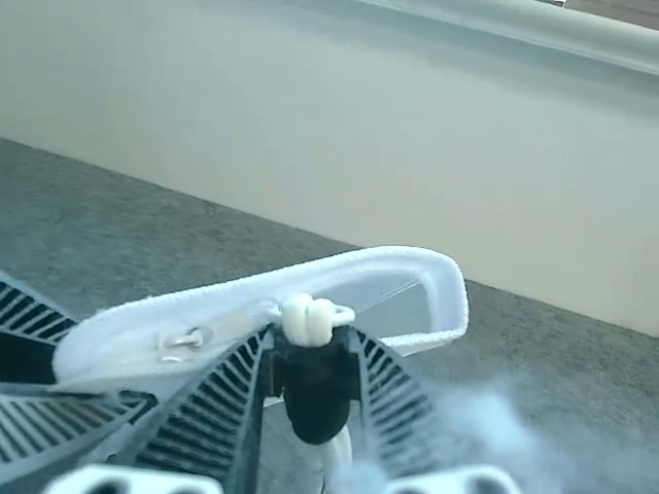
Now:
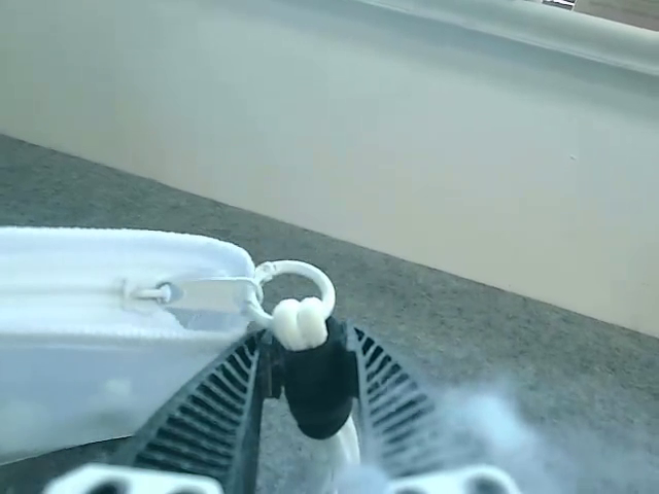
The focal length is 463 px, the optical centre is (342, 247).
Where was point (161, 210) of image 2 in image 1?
[154, 211]
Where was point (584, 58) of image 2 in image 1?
[575, 57]
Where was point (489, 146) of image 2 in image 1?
[482, 146]
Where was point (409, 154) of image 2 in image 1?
[402, 154]
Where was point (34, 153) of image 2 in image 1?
[25, 155]
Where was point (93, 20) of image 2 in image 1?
[83, 20]
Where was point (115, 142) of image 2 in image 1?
[107, 143]
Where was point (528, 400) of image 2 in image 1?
[523, 399]
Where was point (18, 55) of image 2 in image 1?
[8, 55]
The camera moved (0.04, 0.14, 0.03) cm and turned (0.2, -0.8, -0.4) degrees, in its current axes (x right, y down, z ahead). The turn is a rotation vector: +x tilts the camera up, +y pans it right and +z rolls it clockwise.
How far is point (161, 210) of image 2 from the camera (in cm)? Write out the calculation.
Match in image 1: (154, 211)
Lens distortion: small
Corrected for the turn = (154, 211) rotated by (-0.2, 0.8, 0.4) degrees = (162, 212)
Parallax in y = 212 - 210 = 2 px, too small to triangulate
Depth by eye: about 50.1 cm
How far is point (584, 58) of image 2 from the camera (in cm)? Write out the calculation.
Match in image 1: (575, 57)
Lens distortion: small
Corrected for the turn = (575, 57) rotated by (-0.2, 0.8, 0.4) degrees = (584, 59)
Parallax in y = 59 - 58 = 1 px, too small to triangulate
Depth by eye: about 41.7 cm
